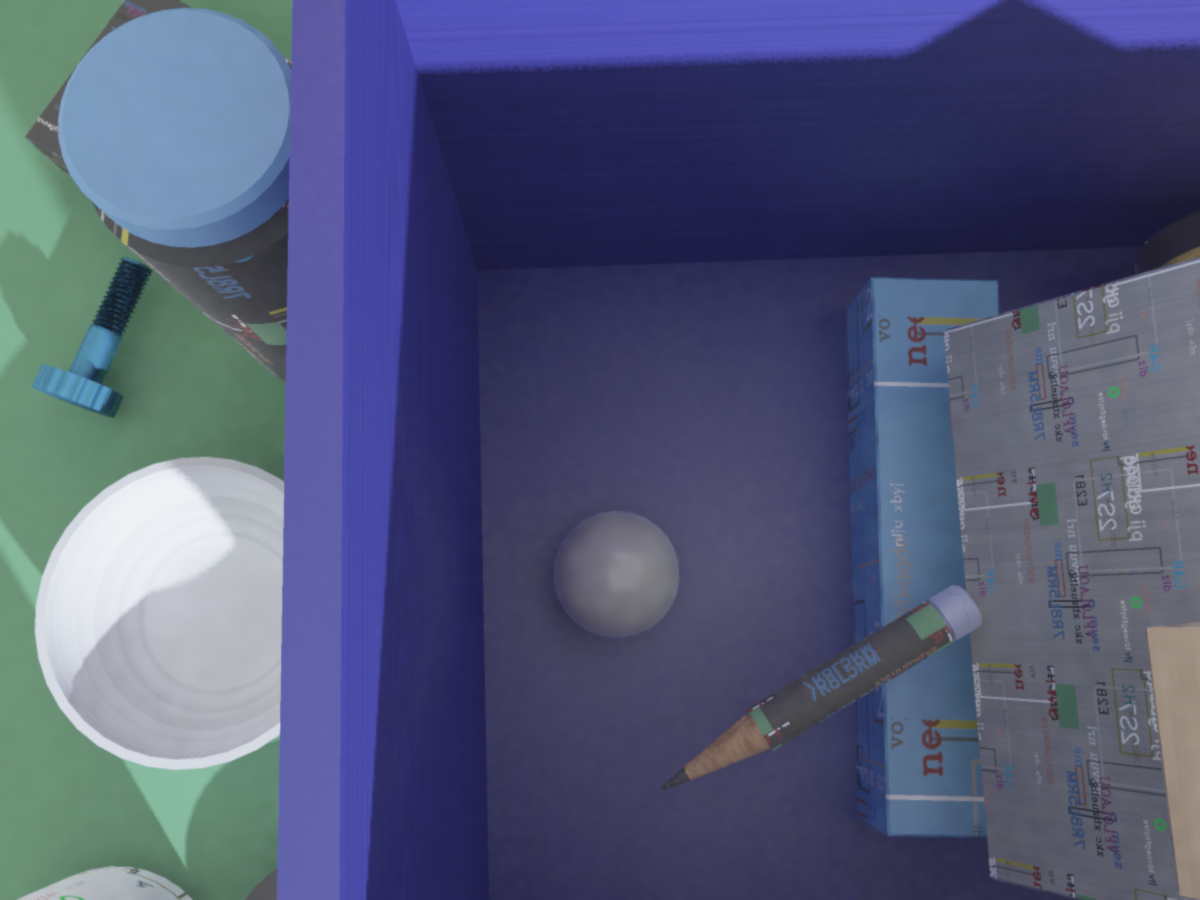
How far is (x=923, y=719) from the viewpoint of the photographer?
0.333 m

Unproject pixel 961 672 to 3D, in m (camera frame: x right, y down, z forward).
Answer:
(0.115, 0.071, 0.336)

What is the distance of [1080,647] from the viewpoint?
28.1 cm

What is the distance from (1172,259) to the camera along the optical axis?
0.340 m

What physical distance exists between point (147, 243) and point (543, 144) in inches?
4.40

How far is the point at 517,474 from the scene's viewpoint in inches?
15.20

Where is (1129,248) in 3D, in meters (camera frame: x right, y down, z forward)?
(0.204, -0.078, 0.405)

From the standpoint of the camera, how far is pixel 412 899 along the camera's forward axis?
213 mm

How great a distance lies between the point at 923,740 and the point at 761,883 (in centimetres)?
7.9

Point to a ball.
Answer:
[616,574]

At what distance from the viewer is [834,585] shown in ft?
1.244

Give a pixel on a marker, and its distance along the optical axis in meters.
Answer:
(840, 681), 0.299 meters

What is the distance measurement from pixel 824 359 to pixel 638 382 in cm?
7.1

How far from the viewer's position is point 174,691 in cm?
36.7

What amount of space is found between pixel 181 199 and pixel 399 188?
0.056 meters

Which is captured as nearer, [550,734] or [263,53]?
[263,53]

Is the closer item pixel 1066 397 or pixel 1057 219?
pixel 1066 397

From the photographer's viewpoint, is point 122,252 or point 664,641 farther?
point 122,252

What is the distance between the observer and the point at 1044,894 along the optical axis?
1.180 feet
